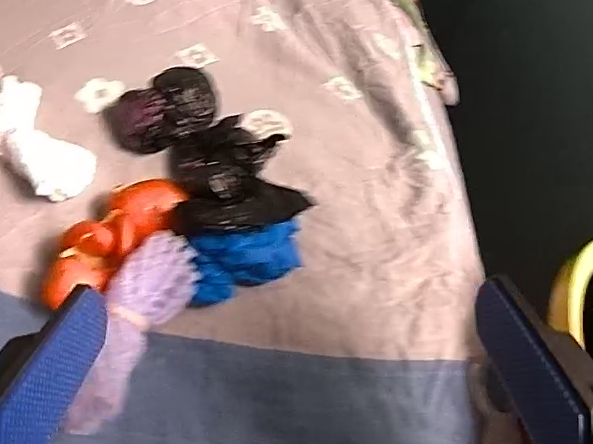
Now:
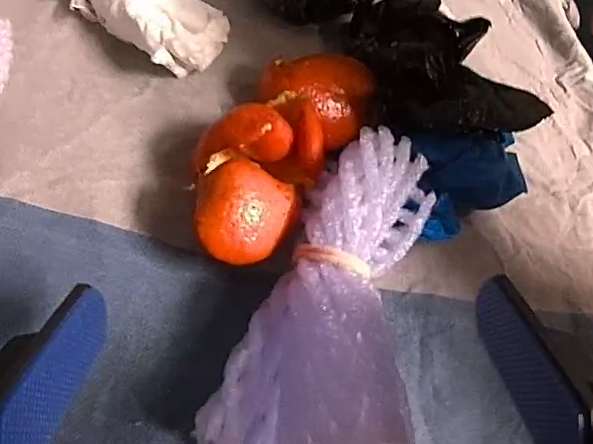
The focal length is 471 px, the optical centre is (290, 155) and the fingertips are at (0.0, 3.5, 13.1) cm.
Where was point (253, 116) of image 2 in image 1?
[82, 230]
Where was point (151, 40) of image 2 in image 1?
[36, 180]
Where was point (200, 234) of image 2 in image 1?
[47, 299]
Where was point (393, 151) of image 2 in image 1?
[167, 246]
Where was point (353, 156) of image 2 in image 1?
[139, 251]
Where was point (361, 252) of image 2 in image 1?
[135, 308]
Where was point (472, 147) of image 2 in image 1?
[245, 237]
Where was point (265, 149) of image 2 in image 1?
[94, 249]
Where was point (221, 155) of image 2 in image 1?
[66, 253]
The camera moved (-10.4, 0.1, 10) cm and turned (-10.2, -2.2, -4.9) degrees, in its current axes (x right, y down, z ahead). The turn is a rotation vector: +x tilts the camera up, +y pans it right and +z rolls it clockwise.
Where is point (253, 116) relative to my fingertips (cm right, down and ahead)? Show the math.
In image 1: (82, 230)
Lens distortion: too large to triangulate
Depth by eye ≈ 17.0 cm
Right of the camera = (x − centre x) × depth ÷ focal length = (253 − 290) × 17.0 ÷ 471 = -1.3 cm
Down from the camera = (y − centre y) × depth ÷ focal length = (116 − 155) × 17.0 ÷ 471 = -1.4 cm
Offset = (right, down, depth) − fingertips = (-1.3, -1.4, 17.0) − (0.0, 3.5, 13.1) = (-1.3, -4.9, 3.9) cm
If I closed now, would that point be between the fingertips? no
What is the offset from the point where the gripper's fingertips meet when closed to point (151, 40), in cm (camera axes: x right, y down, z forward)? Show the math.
In image 1: (36, 180)
Lens distortion: too large to triangulate
Depth by eye ≈ 19.9 cm
Right of the camera ≈ -6.2 cm
Down from the camera ≈ -5.2 cm
Offset = (right, down, depth) − fingertips = (-6.2, -5.2, 19.9) − (0.0, 3.5, 13.1) = (-6.2, -8.7, 6.8) cm
If I closed now, would that point be between the fingertips? no
